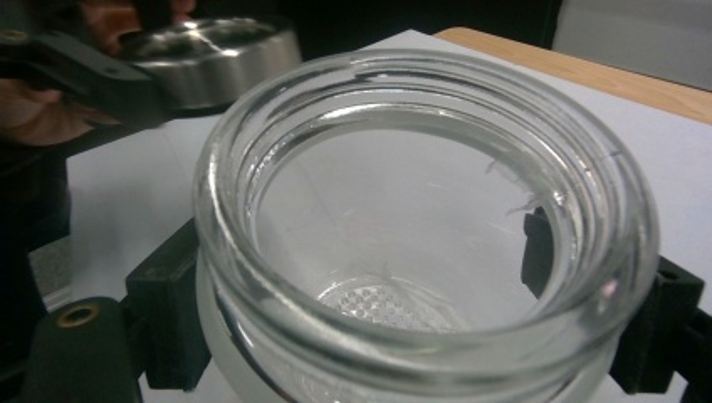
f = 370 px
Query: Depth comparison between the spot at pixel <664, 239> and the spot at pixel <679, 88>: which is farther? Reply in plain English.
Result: Seen from the camera, of the spot at pixel <664, 239> and the spot at pixel <679, 88> the further one is the spot at pixel <679, 88>.
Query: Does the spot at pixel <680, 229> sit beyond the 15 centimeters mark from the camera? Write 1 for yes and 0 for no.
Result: 1
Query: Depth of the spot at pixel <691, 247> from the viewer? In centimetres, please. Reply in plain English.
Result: The z-distance from the camera to the spot at pixel <691, 247> is 22.8 centimeters.
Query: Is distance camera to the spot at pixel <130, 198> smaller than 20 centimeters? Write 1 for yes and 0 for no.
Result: 0
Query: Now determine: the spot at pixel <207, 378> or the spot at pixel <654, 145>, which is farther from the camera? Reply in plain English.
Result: Between the spot at pixel <654, 145> and the spot at pixel <207, 378>, the one that lies farther from the camera is the spot at pixel <654, 145>.
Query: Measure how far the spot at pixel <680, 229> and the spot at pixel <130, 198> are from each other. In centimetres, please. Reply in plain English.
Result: The distance of the spot at pixel <680, 229> from the spot at pixel <130, 198> is about 44.2 centimeters.
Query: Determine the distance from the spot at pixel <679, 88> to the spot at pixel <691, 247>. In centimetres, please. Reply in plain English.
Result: A string stretched from the spot at pixel <679, 88> to the spot at pixel <691, 247> would measure 25.2 centimeters.
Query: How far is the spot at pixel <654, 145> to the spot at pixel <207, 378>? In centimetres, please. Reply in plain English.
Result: The estimated distance from the spot at pixel <207, 378> to the spot at pixel <654, 145> is 37.8 centimeters.
